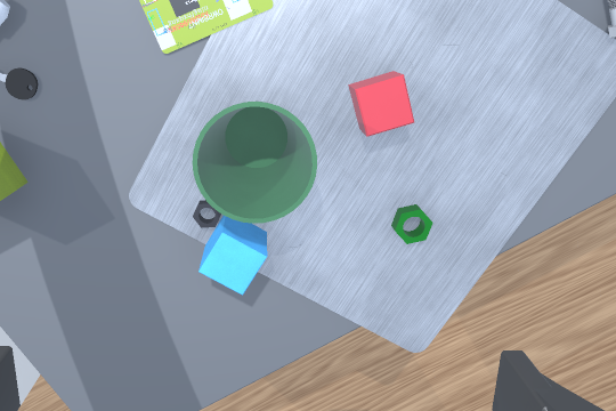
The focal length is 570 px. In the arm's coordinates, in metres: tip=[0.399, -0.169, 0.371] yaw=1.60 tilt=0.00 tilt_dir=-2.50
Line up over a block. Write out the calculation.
Block: at (381, 103)
Where the gripper would land: (261, 125)
Gap right in the image: about 0.082 m
Gap up in the image: about 0.021 m
Image right, in the arm's axes = (cos(yaw), sin(yaw)) = (cos(1.60), sin(1.60)) = (-0.029, 1.000)
Image up, in the arm's axes = (-sin(yaw), cos(yaw)) = (-1.000, -0.029)
Move = gap right * image right + gap up * image up = 0.082 * (-0.029, 1.000) + 0.021 * (-1.000, -0.029) = (-0.023, 0.081) m
Goal = tip + move = (0.399, -0.169) + (-0.023, 0.081) = (0.376, -0.088) m
Length of the move = sqrt((-0.023)^2 + 0.081^2) = 0.084 m
Lined up to begin with (within 0.02 m)? 0.084 >= 0.02, so no
